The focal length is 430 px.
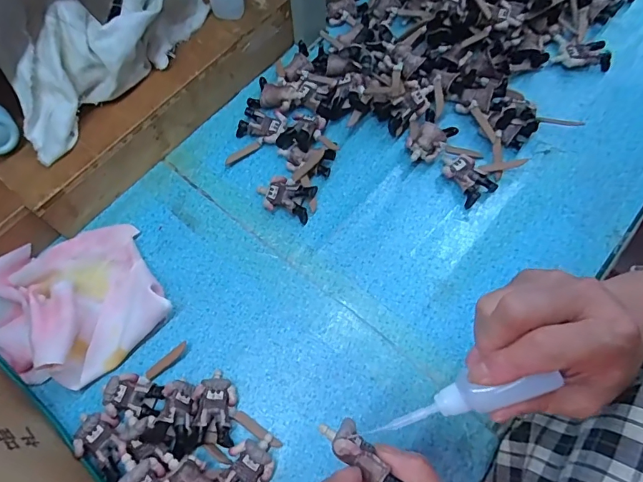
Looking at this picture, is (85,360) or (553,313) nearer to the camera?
(553,313)

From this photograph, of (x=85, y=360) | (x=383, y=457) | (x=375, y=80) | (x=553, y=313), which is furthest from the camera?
(x=375, y=80)

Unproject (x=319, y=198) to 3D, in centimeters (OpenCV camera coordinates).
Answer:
(-0.3, -4.3, 44.1)

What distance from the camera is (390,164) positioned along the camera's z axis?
458 mm

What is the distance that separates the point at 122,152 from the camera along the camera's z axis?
418 millimetres

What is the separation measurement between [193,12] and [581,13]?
45.5 centimetres

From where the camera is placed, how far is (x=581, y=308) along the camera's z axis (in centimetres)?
23.2

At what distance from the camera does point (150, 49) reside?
42.6 cm

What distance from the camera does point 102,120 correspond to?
1.347ft

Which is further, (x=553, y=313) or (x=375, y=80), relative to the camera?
(x=375, y=80)

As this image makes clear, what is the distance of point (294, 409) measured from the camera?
14.28 inches

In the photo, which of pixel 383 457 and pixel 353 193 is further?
pixel 353 193

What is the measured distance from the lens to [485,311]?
0.252 m

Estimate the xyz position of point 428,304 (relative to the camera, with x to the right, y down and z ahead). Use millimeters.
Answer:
(97, 59, 400)

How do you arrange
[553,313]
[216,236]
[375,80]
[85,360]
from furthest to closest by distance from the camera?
[375,80] > [216,236] > [85,360] > [553,313]

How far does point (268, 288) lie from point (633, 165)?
0.393 meters

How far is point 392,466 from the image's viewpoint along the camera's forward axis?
260 mm

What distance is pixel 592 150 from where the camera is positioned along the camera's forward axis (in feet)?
1.542

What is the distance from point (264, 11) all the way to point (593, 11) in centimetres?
39.5

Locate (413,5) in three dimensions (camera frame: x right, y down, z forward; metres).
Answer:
(0.111, -0.285, 0.529)

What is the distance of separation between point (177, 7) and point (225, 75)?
0.079 meters

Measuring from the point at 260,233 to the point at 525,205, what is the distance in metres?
0.265

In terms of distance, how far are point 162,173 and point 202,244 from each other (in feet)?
0.322
